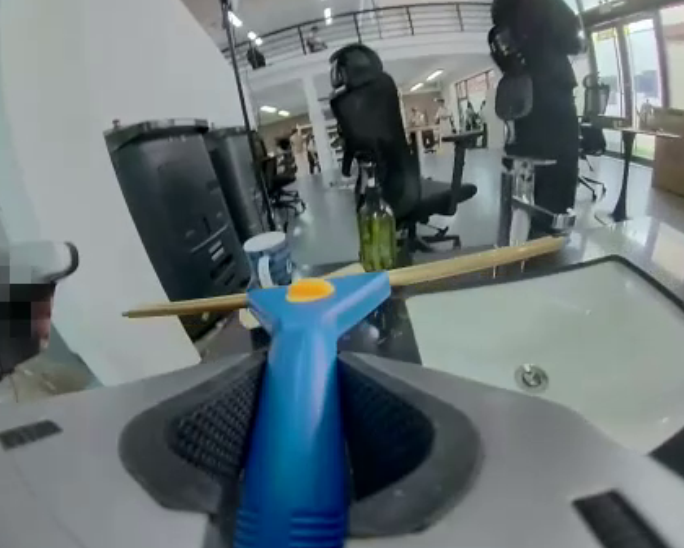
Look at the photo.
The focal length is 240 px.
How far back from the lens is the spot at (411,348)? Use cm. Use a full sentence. The distance from the camera to the spot at (411,348) is 29.5 centimeters.
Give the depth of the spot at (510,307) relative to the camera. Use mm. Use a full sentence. From the lens, the spot at (510,307) is about 337 millimeters away.
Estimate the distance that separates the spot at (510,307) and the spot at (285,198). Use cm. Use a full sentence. The distance separating the spot at (510,307) and the spot at (285,198) is roughly 327.4 centimeters.
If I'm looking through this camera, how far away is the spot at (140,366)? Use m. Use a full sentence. The camera is separated from the spot at (140,366) by 0.505 meters.
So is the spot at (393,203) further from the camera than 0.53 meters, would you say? Yes
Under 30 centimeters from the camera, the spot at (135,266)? No
